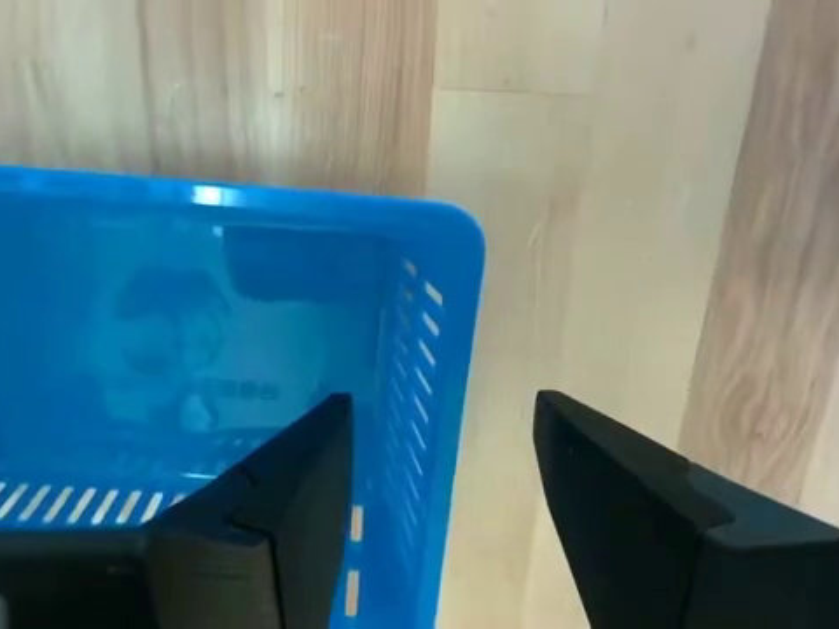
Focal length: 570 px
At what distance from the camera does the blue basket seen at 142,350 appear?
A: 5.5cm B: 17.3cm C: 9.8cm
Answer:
B
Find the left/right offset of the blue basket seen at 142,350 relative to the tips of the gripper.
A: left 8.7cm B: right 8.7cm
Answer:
A
